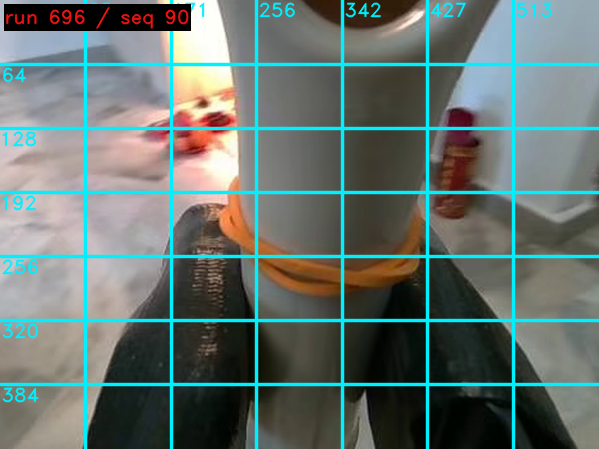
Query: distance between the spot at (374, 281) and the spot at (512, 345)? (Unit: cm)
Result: 2.5 cm
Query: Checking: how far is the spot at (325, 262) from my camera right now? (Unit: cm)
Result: 6.1 cm
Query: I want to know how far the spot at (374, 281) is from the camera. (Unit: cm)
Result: 6.1 cm
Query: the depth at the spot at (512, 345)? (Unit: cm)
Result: 7.3 cm
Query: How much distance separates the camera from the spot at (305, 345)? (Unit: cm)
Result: 6.9 cm
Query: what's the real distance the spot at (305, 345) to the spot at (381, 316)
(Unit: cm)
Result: 1.1 cm
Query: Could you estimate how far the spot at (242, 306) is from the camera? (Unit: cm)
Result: 6.7 cm
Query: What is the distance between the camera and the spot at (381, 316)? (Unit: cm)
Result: 7.2 cm
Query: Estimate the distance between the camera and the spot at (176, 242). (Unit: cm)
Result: 7.8 cm
